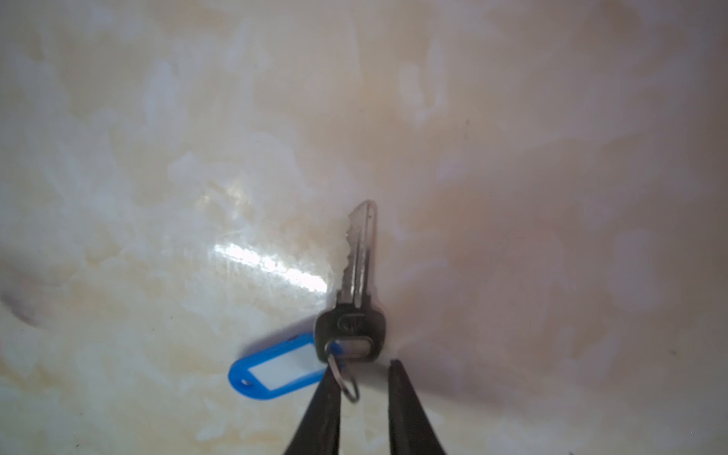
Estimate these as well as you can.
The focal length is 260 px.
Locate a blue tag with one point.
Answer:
<275, 370>
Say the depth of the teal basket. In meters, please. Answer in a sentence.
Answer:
I don't see a teal basket.
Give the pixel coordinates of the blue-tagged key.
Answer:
<359, 276>
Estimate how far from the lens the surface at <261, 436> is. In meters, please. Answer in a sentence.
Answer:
The depth is 0.116 m.
